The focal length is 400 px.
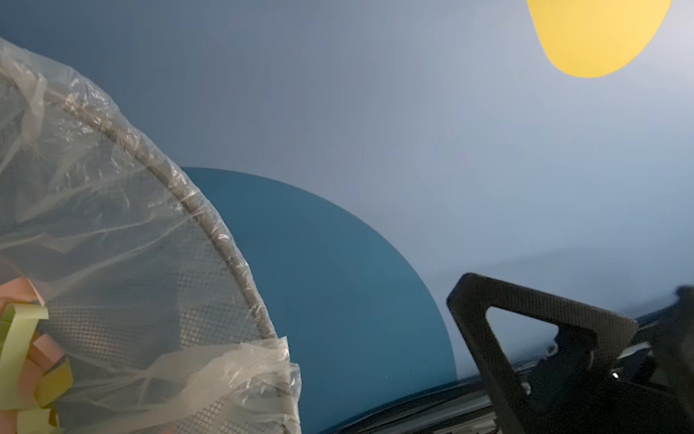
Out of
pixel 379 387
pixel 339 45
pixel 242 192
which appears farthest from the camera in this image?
pixel 379 387

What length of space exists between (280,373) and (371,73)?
0.242 metres

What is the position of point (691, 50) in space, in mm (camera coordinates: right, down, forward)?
(260, -119, 393)

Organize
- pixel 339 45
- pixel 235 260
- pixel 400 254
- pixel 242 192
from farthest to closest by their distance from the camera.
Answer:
1. pixel 400 254
2. pixel 242 192
3. pixel 339 45
4. pixel 235 260

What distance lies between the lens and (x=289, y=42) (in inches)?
13.07

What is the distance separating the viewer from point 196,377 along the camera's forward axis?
9.33 inches

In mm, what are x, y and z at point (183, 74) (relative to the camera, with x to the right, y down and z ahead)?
(-140, -113, 331)

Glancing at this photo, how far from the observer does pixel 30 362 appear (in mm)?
235

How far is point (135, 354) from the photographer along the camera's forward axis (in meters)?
0.258

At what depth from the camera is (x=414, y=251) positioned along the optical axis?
472 millimetres

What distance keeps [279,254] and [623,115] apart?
33.2cm

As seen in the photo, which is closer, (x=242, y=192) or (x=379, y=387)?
(x=242, y=192)

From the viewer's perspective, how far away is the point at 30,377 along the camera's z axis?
0.232m

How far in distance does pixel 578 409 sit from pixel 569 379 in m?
0.013

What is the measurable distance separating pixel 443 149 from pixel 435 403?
15.96 inches

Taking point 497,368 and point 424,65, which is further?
point 424,65

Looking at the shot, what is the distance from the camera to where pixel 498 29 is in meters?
0.353

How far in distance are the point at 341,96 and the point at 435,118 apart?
86mm

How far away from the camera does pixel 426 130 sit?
392mm

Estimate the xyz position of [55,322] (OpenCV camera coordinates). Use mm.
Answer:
(-210, 71, 249)

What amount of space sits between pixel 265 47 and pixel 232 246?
0.170 metres

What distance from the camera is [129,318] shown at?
9.99 inches

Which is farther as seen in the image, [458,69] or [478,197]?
[478,197]
